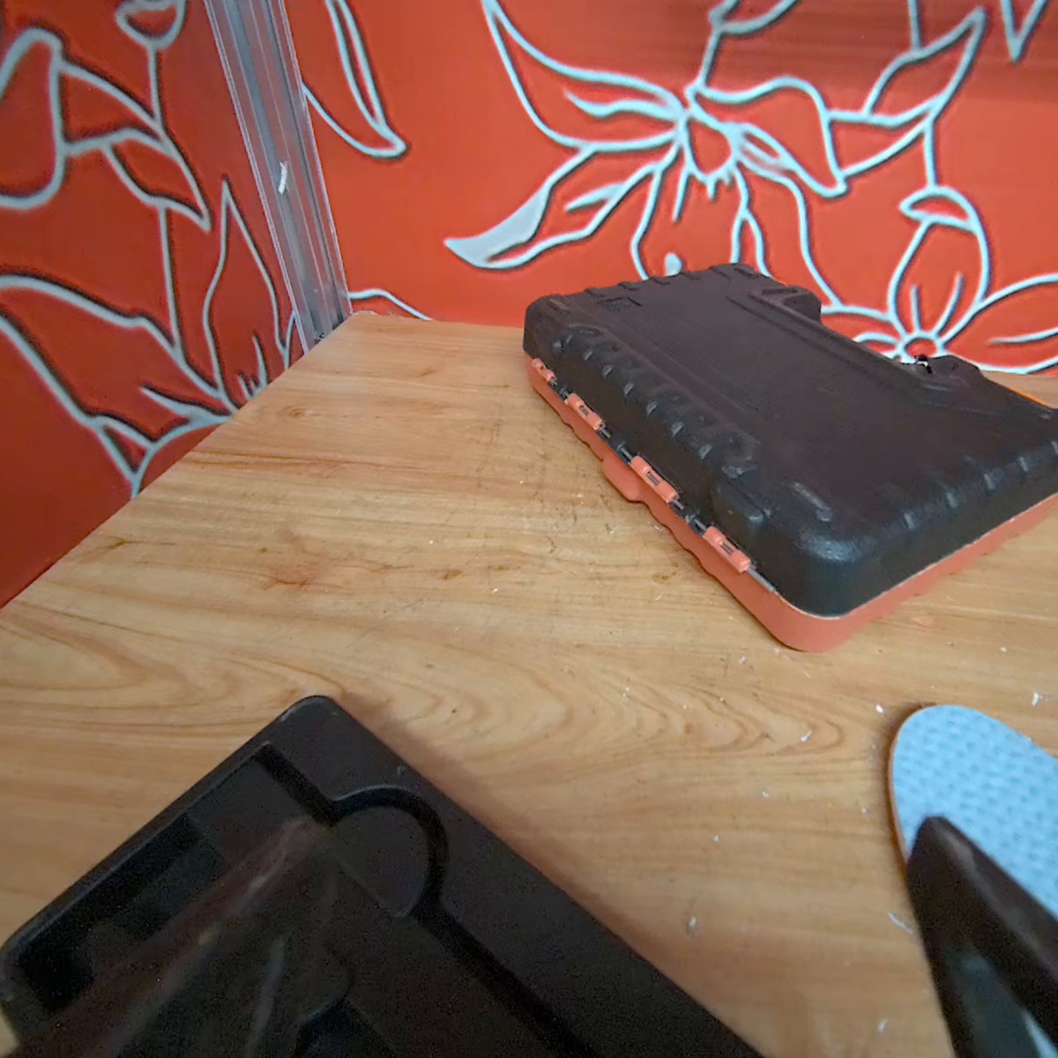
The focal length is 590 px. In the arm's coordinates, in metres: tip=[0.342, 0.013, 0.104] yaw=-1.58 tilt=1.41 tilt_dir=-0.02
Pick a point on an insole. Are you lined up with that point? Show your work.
Insole: pixel (968, 769)
Going straight down, the gripper lands at: (608, 1003)
Offset right in the picture ≈ 0.122 m
Offset up in the picture ≈ 0.068 m
Picture right, in the arm's axes = (cos(yaw), sin(yaw)) = (cos(-1.58), sin(-1.58)) = (-0.009, -1.000)
Picture up, in the arm's axes = (-sin(yaw), cos(yaw)) = (1.000, -0.009)
Move = offset right × picture right + offset up × picture up = 0.122 × (-0.009, -1.000) + 0.068 × (1.000, -0.009) = (0.067, -0.123) m
New position = tip + move = (0.342, 0.013) + (0.067, -0.123) = (0.409, -0.110) m
Distance to move = √(0.067² + (-0.123)²) = 0.140 m
Lined up (within 0.02 m)? 0.140 ≥ 0.02, so no
